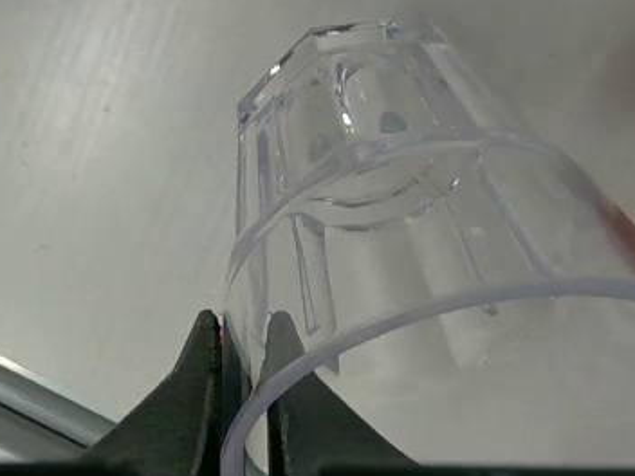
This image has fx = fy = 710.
[request] Report the depth value at the point at x=634, y=183. [metres]
[reply] roughly 0.23 m
[request] Would you say the point at x=197, y=255 lies more than 0.13 m from where the camera is? Write 1 for yes and 0 for no.
[reply] 1
[request] The point at x=107, y=83 closer than 0.3 m to the lens? Write 1 for yes and 0 for no.
[reply] 1
[request] Tell me the distance from the viewpoint to the point at x=107, y=292. [metres]
[reply] roughly 0.26 m
